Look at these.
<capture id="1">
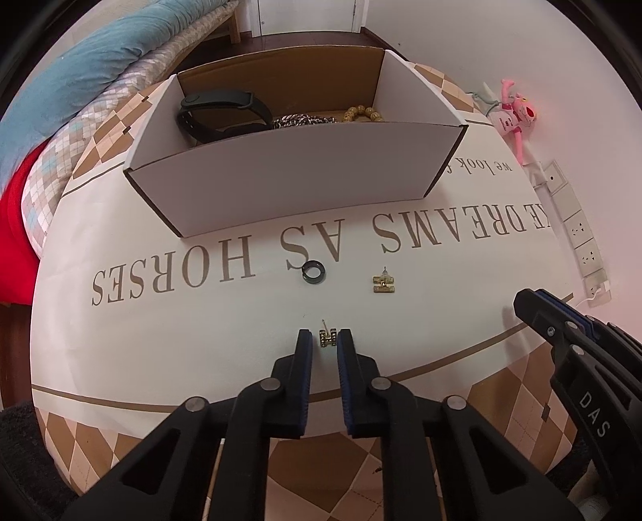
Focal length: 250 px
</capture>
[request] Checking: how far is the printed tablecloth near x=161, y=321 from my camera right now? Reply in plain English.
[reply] From where the picture was taken, the printed tablecloth near x=161, y=321 is about 0.129 meters away.
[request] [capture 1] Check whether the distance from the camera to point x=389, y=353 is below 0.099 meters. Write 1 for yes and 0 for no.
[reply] 0
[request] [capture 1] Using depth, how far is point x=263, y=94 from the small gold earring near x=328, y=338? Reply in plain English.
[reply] The vector from point x=263, y=94 to the small gold earring near x=328, y=338 has a length of 0.198 meters.
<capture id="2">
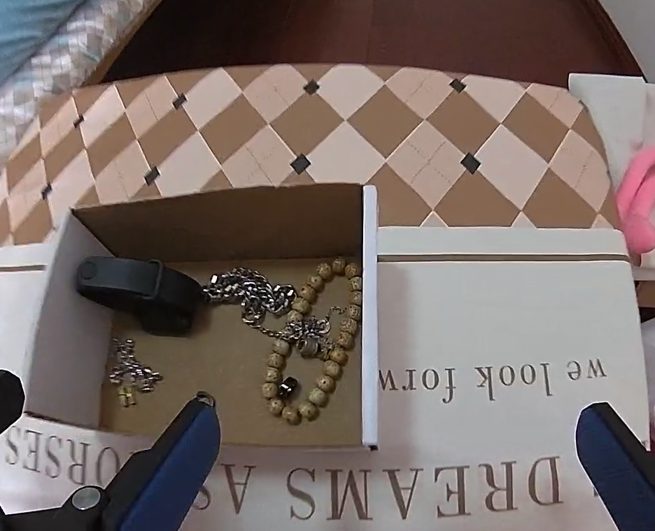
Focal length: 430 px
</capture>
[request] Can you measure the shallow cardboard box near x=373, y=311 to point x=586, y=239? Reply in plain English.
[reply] The distance from the shallow cardboard box near x=373, y=311 to point x=586, y=239 is 0.178 meters.
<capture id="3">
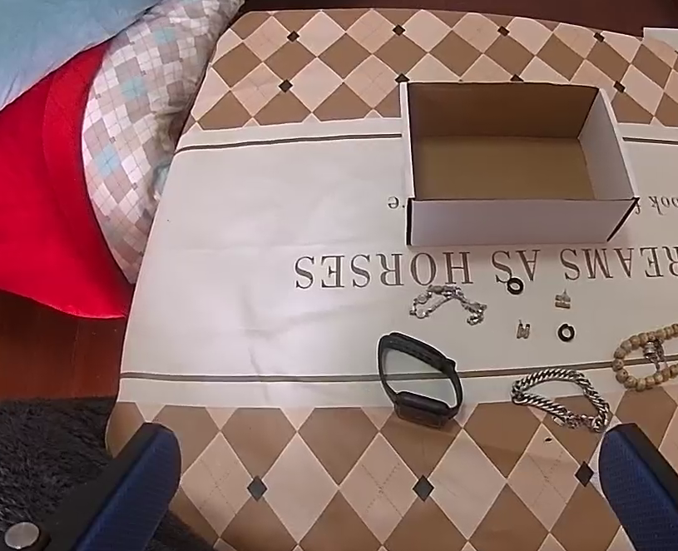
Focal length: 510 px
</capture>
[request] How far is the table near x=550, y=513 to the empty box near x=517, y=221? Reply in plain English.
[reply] The distance separating the table near x=550, y=513 and the empty box near x=517, y=221 is roughly 0.223 meters.
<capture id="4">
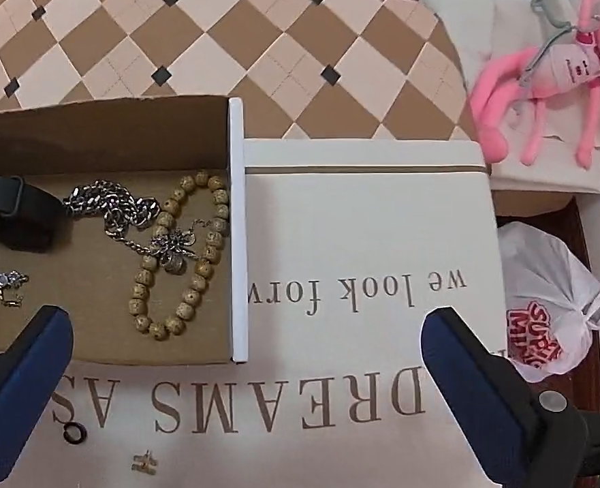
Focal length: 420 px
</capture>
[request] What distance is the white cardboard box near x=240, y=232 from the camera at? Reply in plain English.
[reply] The white cardboard box near x=240, y=232 sits 0.166 meters from the camera.
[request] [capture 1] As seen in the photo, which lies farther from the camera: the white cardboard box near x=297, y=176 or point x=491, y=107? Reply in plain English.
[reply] Given the white cardboard box near x=297, y=176 and point x=491, y=107, the farther one from the lens is point x=491, y=107.
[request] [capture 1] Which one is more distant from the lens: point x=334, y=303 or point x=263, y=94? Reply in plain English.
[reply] Comparing point x=334, y=303 with point x=263, y=94, the object at greater depth is point x=263, y=94.
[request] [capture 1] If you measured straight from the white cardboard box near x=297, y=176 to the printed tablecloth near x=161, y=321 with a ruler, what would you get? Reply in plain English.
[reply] Taking depth into account, the white cardboard box near x=297, y=176 and the printed tablecloth near x=161, y=321 are 0.120 meters apart.
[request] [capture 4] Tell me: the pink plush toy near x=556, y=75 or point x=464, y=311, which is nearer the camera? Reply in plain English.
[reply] Of the pink plush toy near x=556, y=75 and point x=464, y=311, the shallower in depth is point x=464, y=311.
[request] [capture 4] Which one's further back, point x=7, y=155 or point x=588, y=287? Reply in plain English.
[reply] Comparing point x=588, y=287 and point x=7, y=155, the more distant object is point x=588, y=287.
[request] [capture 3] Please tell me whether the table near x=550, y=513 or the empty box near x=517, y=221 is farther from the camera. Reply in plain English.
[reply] Ranking the table near x=550, y=513 and the empty box near x=517, y=221 by depth, the farther comes out as the empty box.
